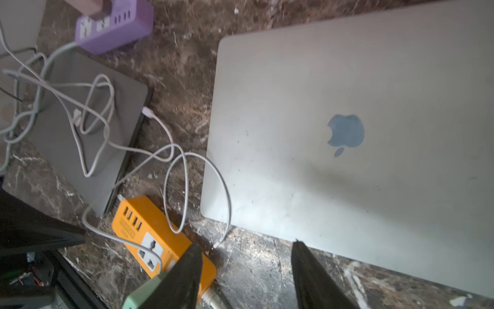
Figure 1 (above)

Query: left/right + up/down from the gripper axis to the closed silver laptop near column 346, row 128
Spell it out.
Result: right ninety-three millimetres and up thirty-five millimetres
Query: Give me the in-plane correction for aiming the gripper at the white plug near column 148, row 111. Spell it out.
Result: left one hundred fifty-one millimetres and up twenty-three millimetres
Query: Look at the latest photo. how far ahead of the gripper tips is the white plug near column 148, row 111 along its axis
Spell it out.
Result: one hundred ninety-seven millimetres
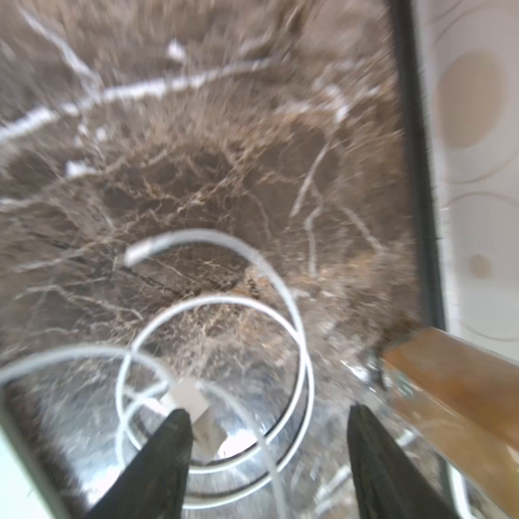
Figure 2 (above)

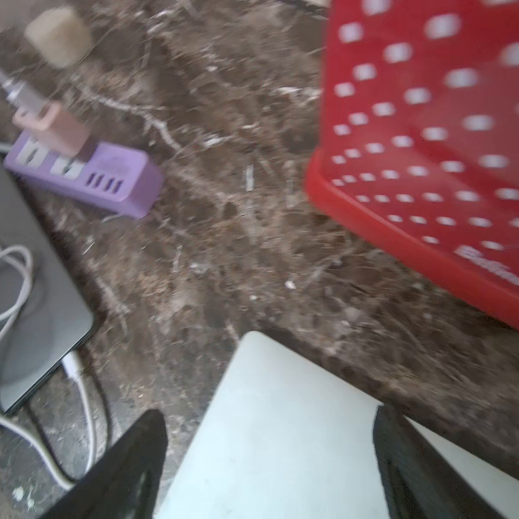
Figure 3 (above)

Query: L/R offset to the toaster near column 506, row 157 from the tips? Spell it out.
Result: right eighty-nine millimetres
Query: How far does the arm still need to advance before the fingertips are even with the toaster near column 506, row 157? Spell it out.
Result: fifty-two millimetres
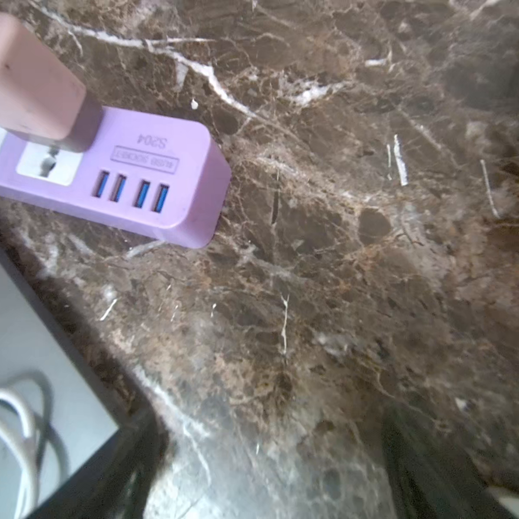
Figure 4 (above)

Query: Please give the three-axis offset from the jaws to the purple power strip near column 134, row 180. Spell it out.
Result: left sixty-two millimetres, up fifty-eight millimetres and forward sixty-nine millimetres
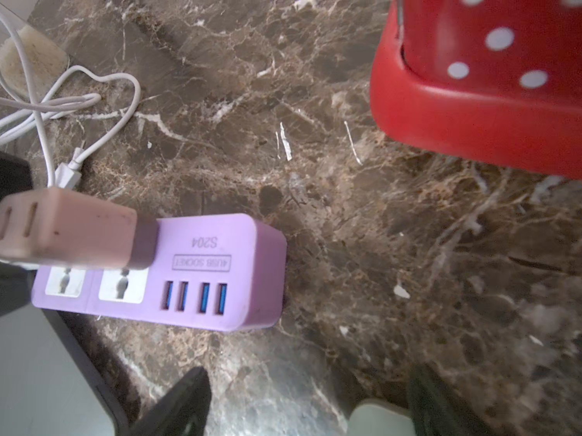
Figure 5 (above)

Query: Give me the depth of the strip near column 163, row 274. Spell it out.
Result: one hundred twenty-eight millimetres
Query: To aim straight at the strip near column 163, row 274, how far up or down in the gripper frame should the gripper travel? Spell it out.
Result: up thirteen millimetres
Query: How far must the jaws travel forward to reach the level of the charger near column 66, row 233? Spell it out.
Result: twenty-four millimetres
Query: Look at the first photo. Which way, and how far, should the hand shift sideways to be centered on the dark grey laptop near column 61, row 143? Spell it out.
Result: left three hundred sixty-eight millimetres
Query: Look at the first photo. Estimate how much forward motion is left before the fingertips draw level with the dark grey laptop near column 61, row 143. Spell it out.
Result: two hundred forty-six millimetres
